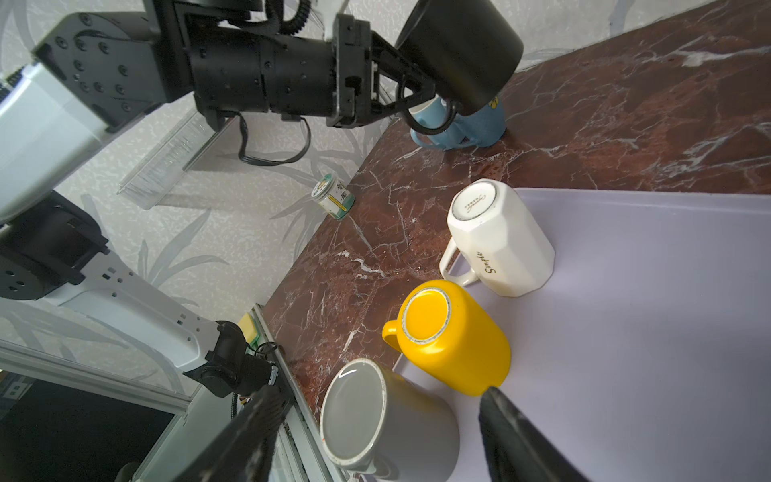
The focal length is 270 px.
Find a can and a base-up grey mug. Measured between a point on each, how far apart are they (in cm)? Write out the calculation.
Can: at (330, 193), depth ≈ 69.3 cm
Base-up grey mug: at (389, 427), depth ≈ 20.4 cm
Offset in the image plane ≈ 27.7 cm
Depth offset = 69.3 - 20.4 = 48.9 cm
Straight-line distance = √(offset in the image plane² + depth offset²) = √(27.7² + 48.9²) = 56.2 cm
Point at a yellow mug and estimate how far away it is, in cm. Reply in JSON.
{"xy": [448, 337], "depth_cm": 22.3}
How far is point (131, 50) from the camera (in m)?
0.183
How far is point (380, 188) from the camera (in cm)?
67.2
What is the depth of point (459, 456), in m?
0.257
